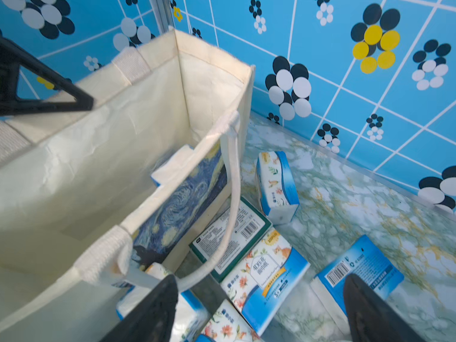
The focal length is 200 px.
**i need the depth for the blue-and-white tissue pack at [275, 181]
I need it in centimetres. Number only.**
42.1

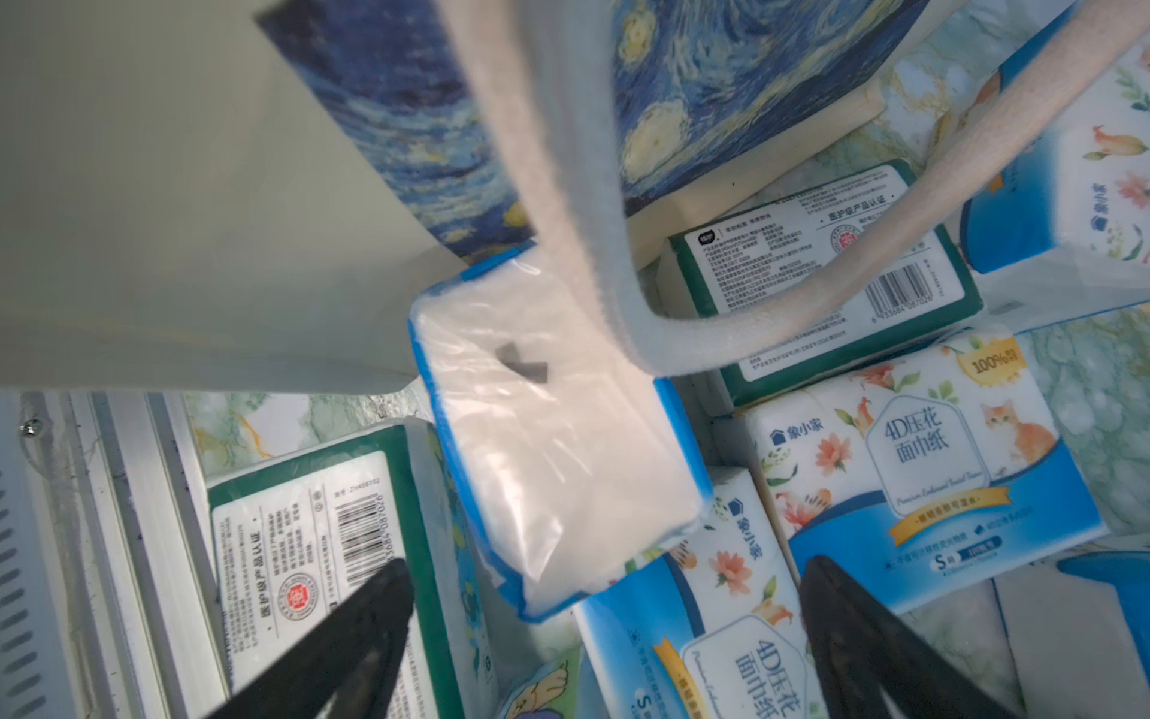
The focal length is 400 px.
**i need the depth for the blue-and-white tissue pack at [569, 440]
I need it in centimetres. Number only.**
11.9

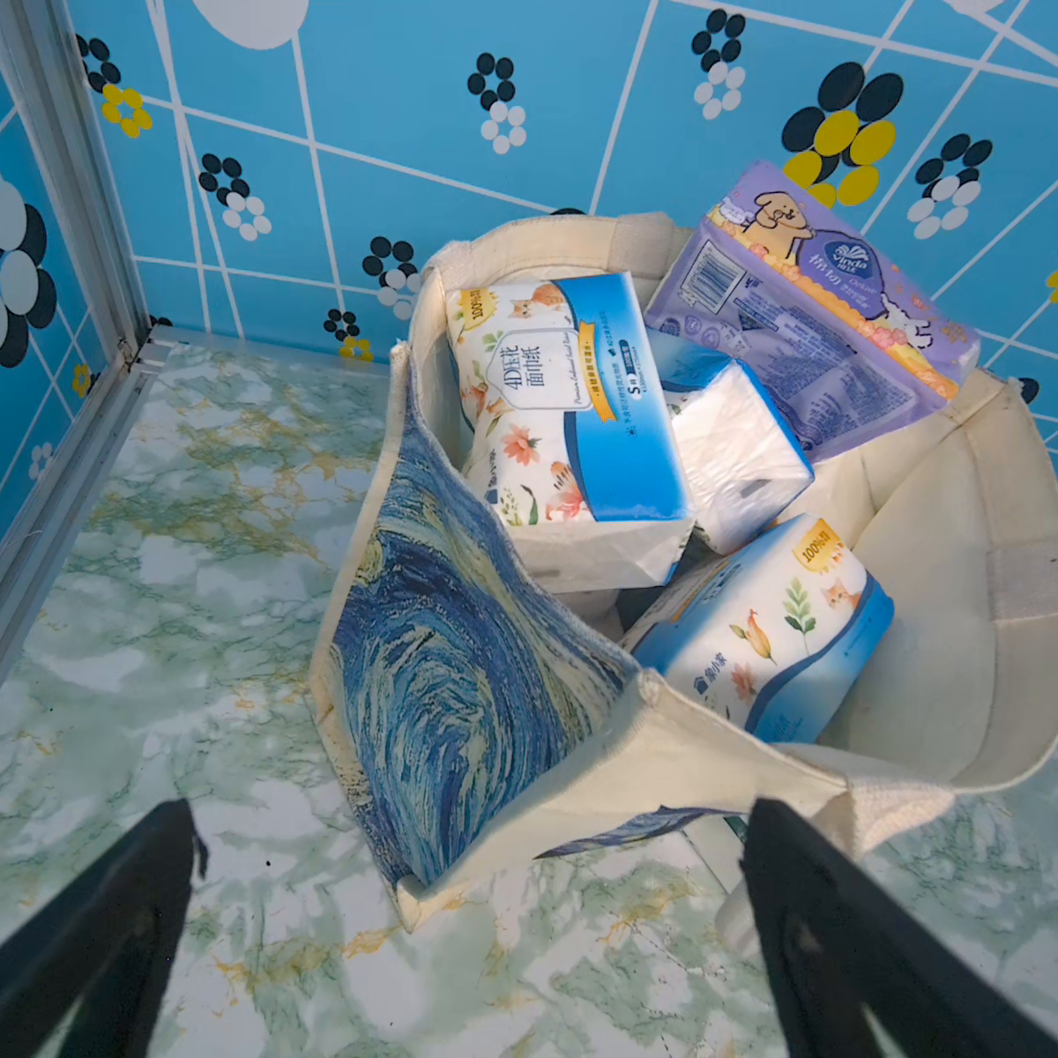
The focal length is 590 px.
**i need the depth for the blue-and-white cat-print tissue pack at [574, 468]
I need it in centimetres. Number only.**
23.1

